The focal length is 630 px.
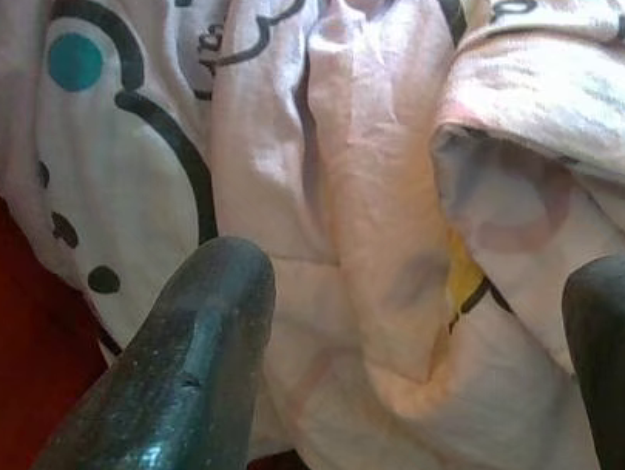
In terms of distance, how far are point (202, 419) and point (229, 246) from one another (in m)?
0.04

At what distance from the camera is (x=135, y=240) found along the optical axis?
0.33 meters

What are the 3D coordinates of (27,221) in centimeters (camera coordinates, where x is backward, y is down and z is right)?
(-37.0, -0.7, -16.0)

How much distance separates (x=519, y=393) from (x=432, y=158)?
10.0 cm

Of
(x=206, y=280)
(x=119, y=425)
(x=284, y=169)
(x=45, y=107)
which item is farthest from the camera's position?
(x=45, y=107)

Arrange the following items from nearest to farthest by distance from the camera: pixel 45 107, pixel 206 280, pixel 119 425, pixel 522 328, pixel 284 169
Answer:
pixel 119 425
pixel 206 280
pixel 522 328
pixel 284 169
pixel 45 107

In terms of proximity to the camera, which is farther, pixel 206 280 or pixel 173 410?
pixel 206 280

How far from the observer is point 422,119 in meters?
0.26

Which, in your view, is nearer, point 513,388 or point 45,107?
point 513,388

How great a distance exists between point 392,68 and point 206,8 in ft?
0.32

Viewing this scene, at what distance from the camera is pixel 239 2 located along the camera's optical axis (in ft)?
0.97

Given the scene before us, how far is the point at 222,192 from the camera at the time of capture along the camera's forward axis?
294 mm

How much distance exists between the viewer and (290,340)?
29.8cm

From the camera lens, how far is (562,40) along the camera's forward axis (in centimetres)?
19.7

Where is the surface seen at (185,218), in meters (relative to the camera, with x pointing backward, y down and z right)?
(-0.314, -0.008, -0.061)

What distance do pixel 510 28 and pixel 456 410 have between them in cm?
14.3

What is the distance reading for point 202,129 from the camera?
301mm

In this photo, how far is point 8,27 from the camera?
1.027ft

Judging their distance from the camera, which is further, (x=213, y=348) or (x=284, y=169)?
(x=284, y=169)

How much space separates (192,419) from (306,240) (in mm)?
216

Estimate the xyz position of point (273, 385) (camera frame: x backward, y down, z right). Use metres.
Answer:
(-0.319, 0.077, -0.019)

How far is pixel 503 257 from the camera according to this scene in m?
0.21

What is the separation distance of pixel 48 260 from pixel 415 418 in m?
0.26
